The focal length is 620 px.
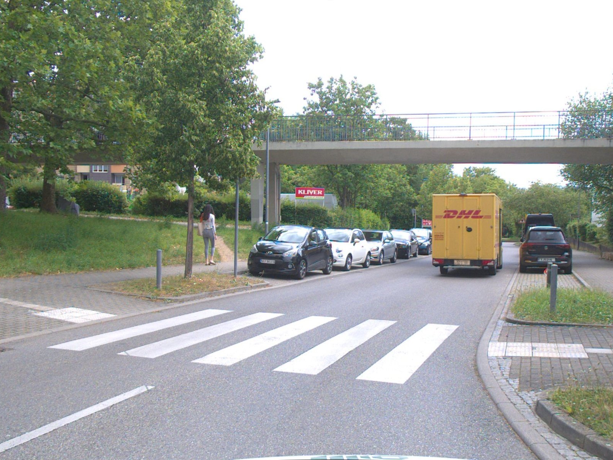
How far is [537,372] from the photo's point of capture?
622 cm

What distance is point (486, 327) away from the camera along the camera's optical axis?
9.33m

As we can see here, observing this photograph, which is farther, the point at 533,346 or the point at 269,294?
the point at 269,294

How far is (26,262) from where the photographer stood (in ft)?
49.2

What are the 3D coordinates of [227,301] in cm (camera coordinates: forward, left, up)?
(1241, 158, -135)

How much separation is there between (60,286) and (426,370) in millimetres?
8147

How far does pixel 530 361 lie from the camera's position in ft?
22.1

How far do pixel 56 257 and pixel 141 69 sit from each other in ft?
17.0

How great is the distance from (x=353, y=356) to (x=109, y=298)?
19.3 feet

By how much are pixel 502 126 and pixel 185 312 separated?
71.3 feet

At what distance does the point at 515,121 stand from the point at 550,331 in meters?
21.4

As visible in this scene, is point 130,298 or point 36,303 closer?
point 36,303

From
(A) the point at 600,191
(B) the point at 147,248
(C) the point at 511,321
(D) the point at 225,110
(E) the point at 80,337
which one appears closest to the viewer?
(E) the point at 80,337

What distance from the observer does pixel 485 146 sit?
93.2ft

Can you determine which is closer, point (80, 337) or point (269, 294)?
point (80, 337)

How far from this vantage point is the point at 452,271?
2295 centimetres

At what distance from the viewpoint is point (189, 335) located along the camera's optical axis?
837cm

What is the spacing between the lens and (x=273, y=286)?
618 inches

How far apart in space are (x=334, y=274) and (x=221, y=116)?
785 cm

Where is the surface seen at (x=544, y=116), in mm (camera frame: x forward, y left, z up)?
(27819, -10874, 4934)

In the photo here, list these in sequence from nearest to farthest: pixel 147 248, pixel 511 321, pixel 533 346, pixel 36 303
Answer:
1. pixel 533 346
2. pixel 511 321
3. pixel 36 303
4. pixel 147 248

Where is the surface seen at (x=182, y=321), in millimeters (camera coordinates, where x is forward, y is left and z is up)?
(9549, 1890, -1335)

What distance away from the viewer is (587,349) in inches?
284
